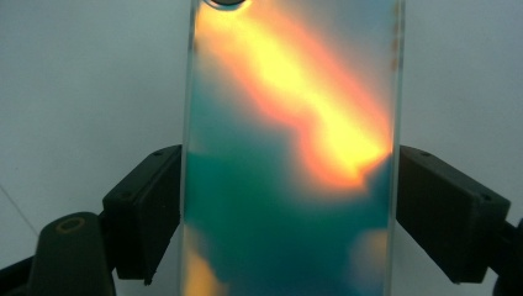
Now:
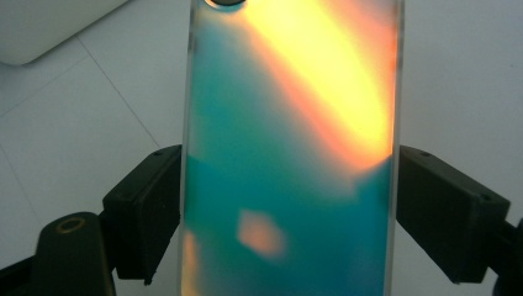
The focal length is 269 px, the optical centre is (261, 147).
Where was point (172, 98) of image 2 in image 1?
[67, 175]
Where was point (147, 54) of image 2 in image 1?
[19, 91]
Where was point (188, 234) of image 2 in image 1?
moved
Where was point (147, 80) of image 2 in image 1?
[23, 142]
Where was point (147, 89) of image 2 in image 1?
[25, 158]
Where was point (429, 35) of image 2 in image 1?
[493, 66]
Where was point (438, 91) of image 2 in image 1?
[496, 176]
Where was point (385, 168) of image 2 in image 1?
moved
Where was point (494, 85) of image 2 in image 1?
out of view
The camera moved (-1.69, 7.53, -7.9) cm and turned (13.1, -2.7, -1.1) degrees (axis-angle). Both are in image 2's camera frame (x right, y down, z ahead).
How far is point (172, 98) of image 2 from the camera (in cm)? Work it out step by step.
Match in image 1: (67, 175)
Lens distortion: small
Corrected for the turn = (67, 175) rotated by (-13.1, 2.7, 1.1) degrees = (76, 234)
Disparity in y = 234 - 98 = 136 px
Pixels from centre = 234 - 147 = 87 px
Depth = (focal length * move down - pixels from centre * move ahead) / disparity = (269 * 7.53 - 87 * (-7.9)) / 136 = (2025.57 - (-687.3)) / 136 = 2712.87 / 136 = 19.9 cm
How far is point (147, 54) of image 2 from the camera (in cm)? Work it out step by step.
Match in image 1: (19, 91)
Lens distortion: small
Corrected for the turn = (19, 91) rotated by (-13.1, 2.7, 1.1) degrees = (46, 150)
Disparity in x = 46 - 147 = -101 px
Pixels from centre = 46 - 261 = -215 px
Depth = (focal length * move right - pixels from centre * move ahead) / disparity = (269 * (-1.69) - (-215) * (-7.9)) / (-101) = (-454.61 - 1698.5) / (-101) = -2153.11 / (-101) = 21.3 cm
